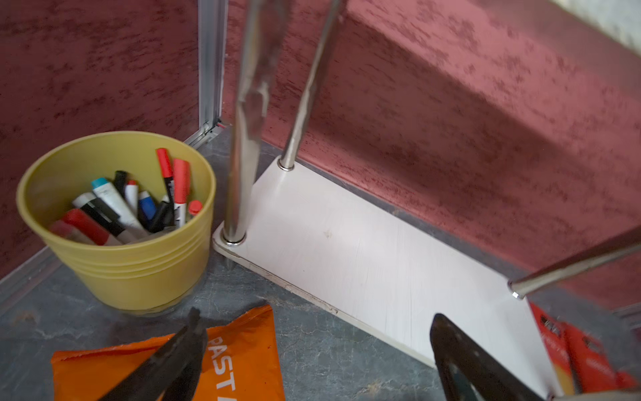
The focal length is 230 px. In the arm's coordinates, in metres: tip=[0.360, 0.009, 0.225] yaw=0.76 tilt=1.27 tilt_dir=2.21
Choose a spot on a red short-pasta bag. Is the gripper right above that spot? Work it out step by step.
Red short-pasta bag: at (241, 366)
Where the gripper would land: (251, 389)
Error right in the image: about -0.012 m
Error up in the image: about 0.015 m
Image right, in the arm's axes = (cos(yaw), sin(yaw)) = (cos(0.76), sin(0.76)) = (0.725, 0.689)
Image up, in the arm's axes = (-sin(yaw), cos(yaw)) = (-0.689, 0.725)
Move = error right * image right + error up * image up = -0.012 * (0.725, 0.689) + 0.015 * (-0.689, 0.725) = (-0.019, 0.003) m
Goal = tip + move = (0.360, 0.009) + (-0.019, 0.003) = (0.341, 0.012) m
Length of the move = sqrt((-0.019)^2 + 0.003^2) = 0.019 m
Lined up (within 0.02 m)? 0.019 < 0.02, so yes
